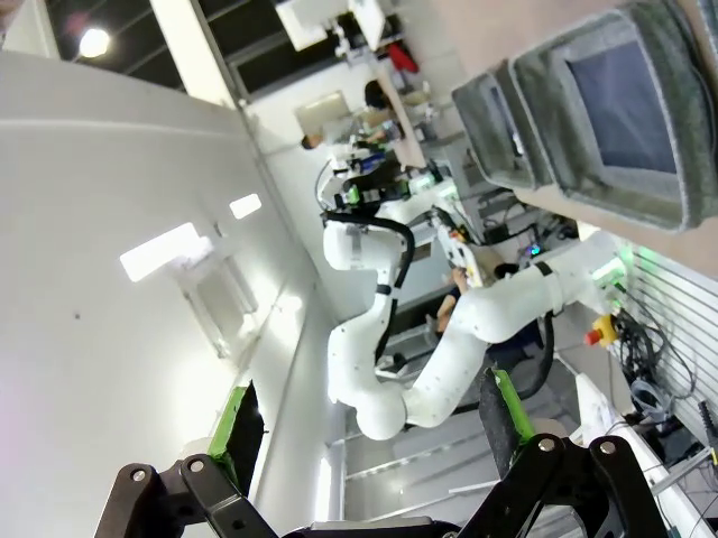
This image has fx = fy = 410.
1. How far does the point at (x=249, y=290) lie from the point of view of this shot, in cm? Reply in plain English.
The camera sees the point at (x=249, y=290) at a depth of 357.2 cm.
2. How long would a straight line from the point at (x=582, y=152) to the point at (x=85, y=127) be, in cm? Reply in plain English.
The estimated distance from the point at (x=85, y=127) to the point at (x=582, y=152) is 271.9 cm.
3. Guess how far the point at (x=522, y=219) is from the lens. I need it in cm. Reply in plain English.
The depth of the point at (x=522, y=219) is 241.5 cm.
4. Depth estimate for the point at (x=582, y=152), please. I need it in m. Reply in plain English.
The estimated depth of the point at (x=582, y=152) from the camera is 0.520 m.
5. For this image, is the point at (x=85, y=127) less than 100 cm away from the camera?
nope
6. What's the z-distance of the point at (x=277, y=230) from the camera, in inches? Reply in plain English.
The camera is separated from the point at (x=277, y=230) by 210.4 in.
